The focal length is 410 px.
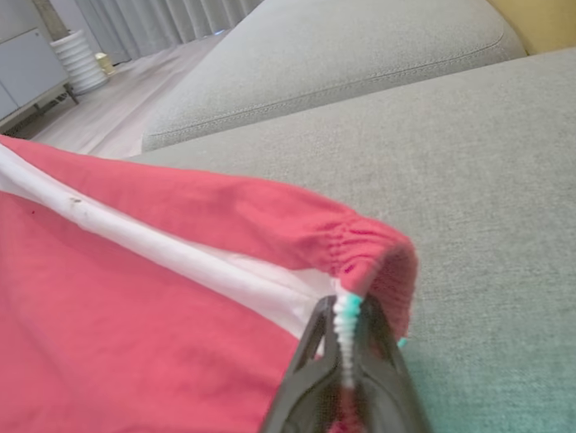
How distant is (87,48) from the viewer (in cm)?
330.1

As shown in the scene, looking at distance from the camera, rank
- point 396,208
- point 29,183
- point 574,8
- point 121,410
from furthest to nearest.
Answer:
point 574,8 > point 29,183 > point 396,208 > point 121,410

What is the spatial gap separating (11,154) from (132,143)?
1742 millimetres

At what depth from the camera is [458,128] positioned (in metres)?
0.229

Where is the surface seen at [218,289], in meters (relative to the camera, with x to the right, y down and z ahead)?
(-0.024, 0.026, 0.146)

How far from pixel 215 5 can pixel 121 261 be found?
3.862 m

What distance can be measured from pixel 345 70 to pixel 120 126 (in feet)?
6.236

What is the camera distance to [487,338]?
0.119 m

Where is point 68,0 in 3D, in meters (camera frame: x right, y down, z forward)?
(-1.703, -1.671, 3.630)

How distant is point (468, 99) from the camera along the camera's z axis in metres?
0.263

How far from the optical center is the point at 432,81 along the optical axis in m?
0.326

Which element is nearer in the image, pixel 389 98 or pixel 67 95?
pixel 389 98

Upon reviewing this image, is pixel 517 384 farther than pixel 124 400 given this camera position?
No

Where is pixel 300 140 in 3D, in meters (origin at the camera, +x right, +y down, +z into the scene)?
(0.009, -0.052, 0.297)

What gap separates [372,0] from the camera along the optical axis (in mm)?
705

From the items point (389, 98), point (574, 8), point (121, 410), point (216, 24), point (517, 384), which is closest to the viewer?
point (517, 384)

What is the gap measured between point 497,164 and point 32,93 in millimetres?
3126

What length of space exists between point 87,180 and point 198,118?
41.4 cm

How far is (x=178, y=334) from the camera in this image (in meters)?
0.145

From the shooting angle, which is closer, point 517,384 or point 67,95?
point 517,384

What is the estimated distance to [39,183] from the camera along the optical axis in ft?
0.710

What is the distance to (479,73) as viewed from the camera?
313 millimetres

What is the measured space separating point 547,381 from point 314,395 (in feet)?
0.250
